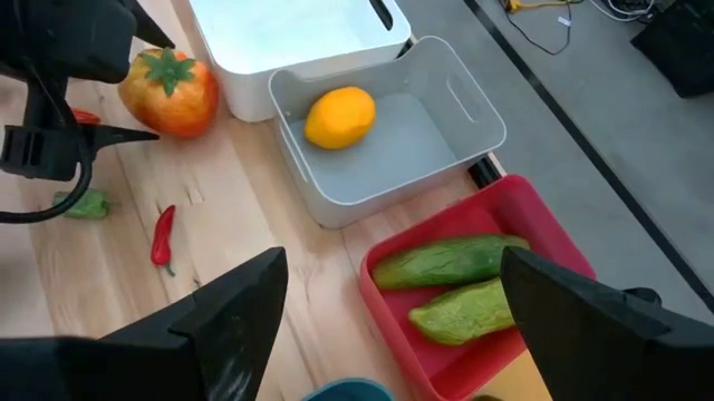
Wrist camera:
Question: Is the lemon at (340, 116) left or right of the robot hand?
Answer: Easy: left.

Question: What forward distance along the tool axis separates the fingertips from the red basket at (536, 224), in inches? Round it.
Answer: The red basket at (536, 224) is 9 in ahead.

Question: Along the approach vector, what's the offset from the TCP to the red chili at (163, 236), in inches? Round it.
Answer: About 7 in, forward only.

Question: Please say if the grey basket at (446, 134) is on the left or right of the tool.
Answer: Right, that's it.

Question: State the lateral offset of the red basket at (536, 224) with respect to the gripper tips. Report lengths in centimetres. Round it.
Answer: 16 cm to the right.

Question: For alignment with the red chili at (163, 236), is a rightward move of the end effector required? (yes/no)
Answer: No.

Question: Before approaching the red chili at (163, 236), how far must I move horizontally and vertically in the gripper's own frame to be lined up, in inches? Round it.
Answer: Shift 7 in to the left and 3 in down.

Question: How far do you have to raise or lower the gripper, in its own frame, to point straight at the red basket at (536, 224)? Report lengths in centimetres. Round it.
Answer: Move the gripper 8 cm down.

